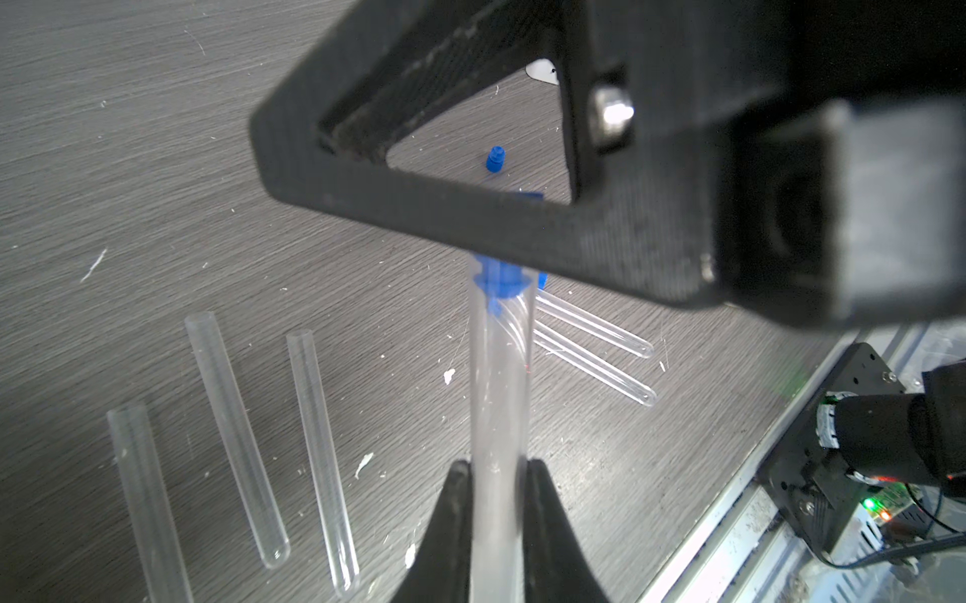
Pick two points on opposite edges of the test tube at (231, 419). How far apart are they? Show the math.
True span ≈ 15.7 cm
Edge pixels: (196, 313), (280, 565)
Span in the image = √((280 − 196)² + (565 − 313)²) = 266 px
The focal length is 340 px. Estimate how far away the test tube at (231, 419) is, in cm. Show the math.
Distance from the camera = focal length × true span ÷ span in the image = 340 × 15.7 ÷ 266 = 20.1 cm
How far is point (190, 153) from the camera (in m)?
0.258
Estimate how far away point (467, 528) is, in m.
0.072
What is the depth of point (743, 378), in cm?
31.2
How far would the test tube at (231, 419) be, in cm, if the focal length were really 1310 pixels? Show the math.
Distance from the camera = focal length × true span ÷ span in the image = 1310 × 15.7 ÷ 266 = 77.3 cm
